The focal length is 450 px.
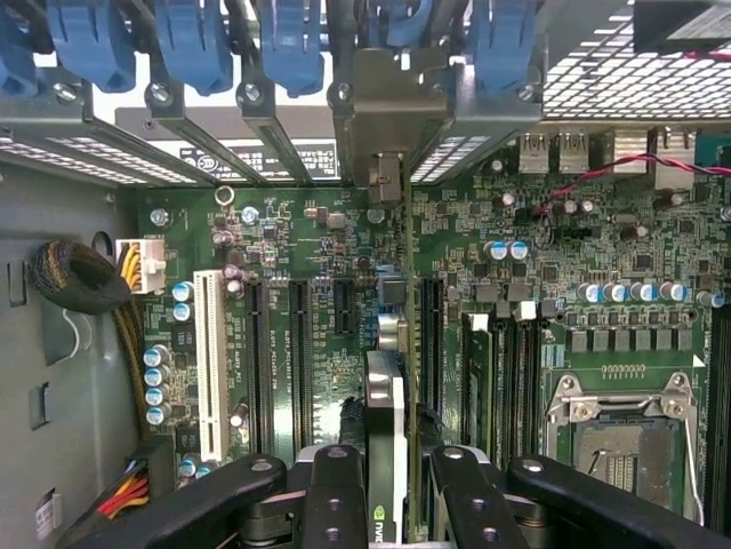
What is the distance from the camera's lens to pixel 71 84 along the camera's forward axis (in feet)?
0.316

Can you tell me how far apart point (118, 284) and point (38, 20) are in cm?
10.1

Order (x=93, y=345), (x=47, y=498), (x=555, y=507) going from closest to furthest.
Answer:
(x=555, y=507)
(x=47, y=498)
(x=93, y=345)

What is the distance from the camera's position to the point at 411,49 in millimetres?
97

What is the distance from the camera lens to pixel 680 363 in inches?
8.63

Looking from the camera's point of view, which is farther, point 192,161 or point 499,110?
point 192,161

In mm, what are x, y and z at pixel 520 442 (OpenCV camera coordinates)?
(76, 79, 218)

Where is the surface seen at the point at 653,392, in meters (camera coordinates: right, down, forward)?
(0.143, 0.056, 0.219)

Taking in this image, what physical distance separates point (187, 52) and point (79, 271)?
0.340 feet

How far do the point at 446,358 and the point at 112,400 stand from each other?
15.2 cm

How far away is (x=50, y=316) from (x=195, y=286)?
0.056 metres

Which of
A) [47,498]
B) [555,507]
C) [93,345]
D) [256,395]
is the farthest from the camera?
[256,395]

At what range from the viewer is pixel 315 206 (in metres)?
0.210

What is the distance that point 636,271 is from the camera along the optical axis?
216mm

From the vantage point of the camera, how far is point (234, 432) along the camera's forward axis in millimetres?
212

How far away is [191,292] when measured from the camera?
0.672 ft

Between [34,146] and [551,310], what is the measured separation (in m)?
0.196

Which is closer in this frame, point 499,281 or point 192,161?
point 192,161

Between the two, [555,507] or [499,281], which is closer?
[555,507]

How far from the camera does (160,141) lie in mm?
131

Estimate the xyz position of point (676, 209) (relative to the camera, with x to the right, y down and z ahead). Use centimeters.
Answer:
(15.1, -3.4, 21.5)

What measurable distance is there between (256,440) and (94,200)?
129mm

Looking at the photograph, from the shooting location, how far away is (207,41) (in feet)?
0.280
